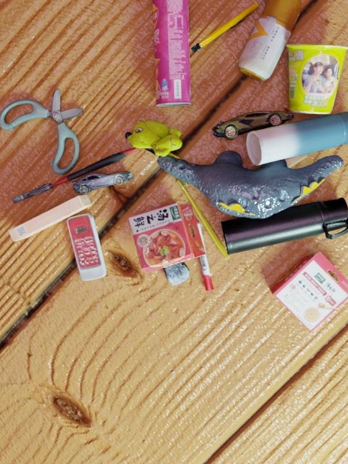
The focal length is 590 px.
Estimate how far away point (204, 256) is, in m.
1.194
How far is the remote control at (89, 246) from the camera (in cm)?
120.8
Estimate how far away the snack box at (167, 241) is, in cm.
116.5
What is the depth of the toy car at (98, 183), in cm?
117.0
